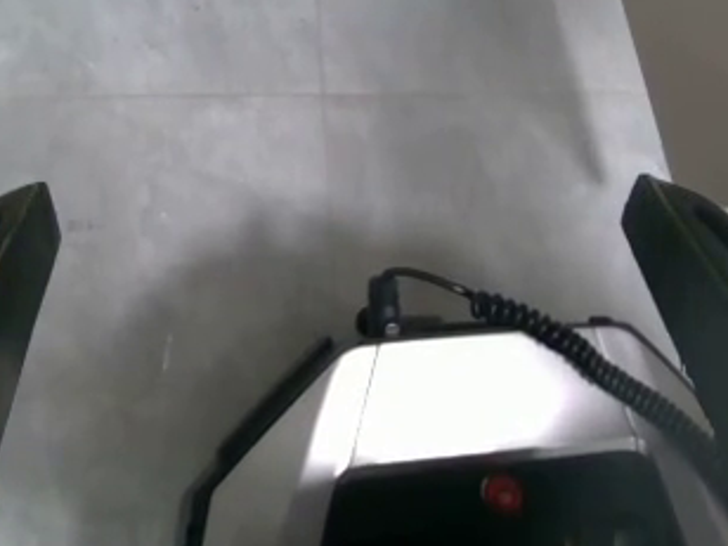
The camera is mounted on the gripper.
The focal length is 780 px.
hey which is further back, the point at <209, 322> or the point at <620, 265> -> point at <620, 265>
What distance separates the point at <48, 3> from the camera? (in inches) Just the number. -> 30.0
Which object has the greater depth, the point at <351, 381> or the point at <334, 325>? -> point at <334, 325>
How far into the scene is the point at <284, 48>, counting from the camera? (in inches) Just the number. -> 32.6
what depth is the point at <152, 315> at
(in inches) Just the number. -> 30.7
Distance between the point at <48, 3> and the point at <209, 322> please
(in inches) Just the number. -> 14.6
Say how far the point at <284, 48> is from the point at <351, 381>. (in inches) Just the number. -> 16.5
